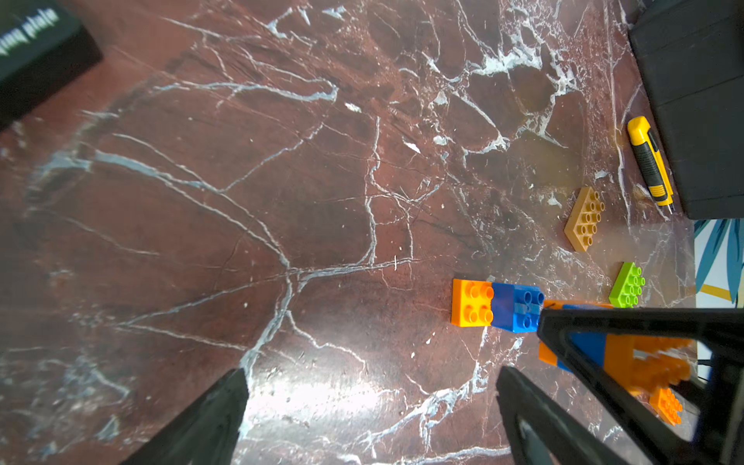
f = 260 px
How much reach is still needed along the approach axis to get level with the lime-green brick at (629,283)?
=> Something like 19 cm.
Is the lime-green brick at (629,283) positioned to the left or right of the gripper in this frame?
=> Right, no doubt.
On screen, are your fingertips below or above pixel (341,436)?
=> The fingertips appear above pixel (341,436) in the camera image.
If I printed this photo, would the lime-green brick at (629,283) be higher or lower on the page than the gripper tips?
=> The lime-green brick at (629,283) is higher in the photo.
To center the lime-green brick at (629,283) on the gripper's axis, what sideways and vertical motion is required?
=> It's 32 cm right and 11 cm down in the gripper's frame.
